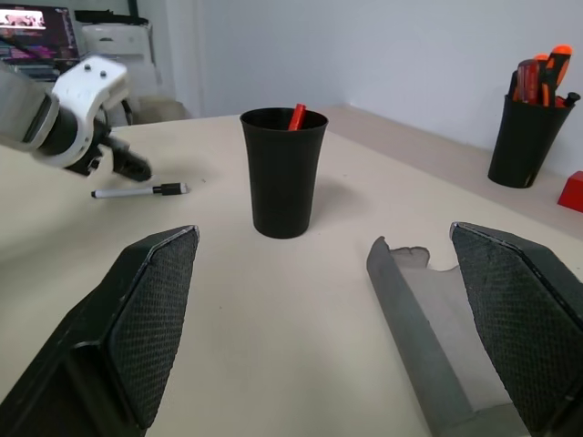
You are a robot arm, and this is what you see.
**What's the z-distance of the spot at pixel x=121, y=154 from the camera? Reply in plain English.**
Close to 38.1 centimeters.

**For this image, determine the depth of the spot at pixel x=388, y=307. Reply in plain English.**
Approximately 25.6 centimeters.

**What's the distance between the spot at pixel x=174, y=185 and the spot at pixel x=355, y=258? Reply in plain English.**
That's roughly 22.3 centimeters.

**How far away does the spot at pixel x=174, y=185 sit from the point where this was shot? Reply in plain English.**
The spot at pixel x=174, y=185 sits about 41.5 centimeters away.

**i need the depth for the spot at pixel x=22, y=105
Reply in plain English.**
It's roughly 26.2 centimeters from the lens.

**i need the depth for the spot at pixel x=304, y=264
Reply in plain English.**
Approximately 32.0 centimeters.

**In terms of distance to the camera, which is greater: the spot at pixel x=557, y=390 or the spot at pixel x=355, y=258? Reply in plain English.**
The farther one is the spot at pixel x=355, y=258.

